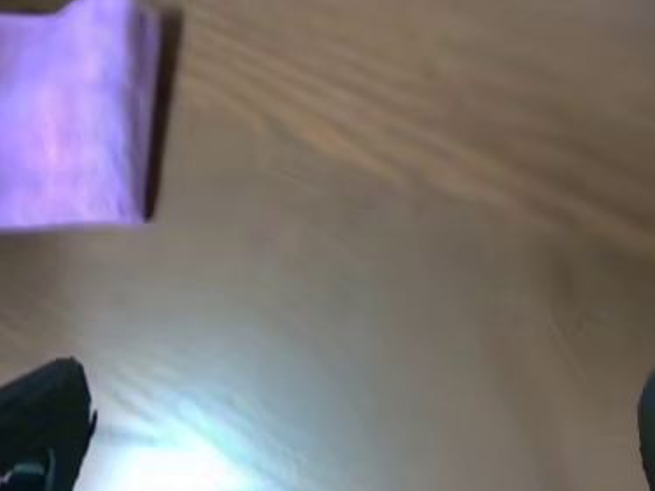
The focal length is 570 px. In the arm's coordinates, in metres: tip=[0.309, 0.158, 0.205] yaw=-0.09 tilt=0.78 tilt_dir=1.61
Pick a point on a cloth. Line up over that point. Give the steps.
Cloth: pixel (20, 151)
Going straight down, the gripper lands at: (413, 405)
Error right in the picture ≈ -0.225 m
Error up in the picture ≈ 0.138 m
Picture right, in the arm's axes = (cos(yaw), sin(yaw)) = (cos(-0.09), sin(-0.09)) = (0.996, -0.090)
Picture up, in the arm's axes = (-sin(yaw), cos(yaw)) = (0.090, 0.996)
Move = error right × picture right + error up × picture up = -0.225 × (0.996, -0.090) + 0.138 × (0.090, 0.996) = (-0.212, 0.158) m
New position = tip + move = (0.309, 0.158) + (-0.212, 0.158) = (0.097, 0.316) m
Length of the move = √((-0.212)² + 0.158²) = 0.264 m
Lined up to begin with (within 0.02 m)? 0.264 ≥ 0.02, so no
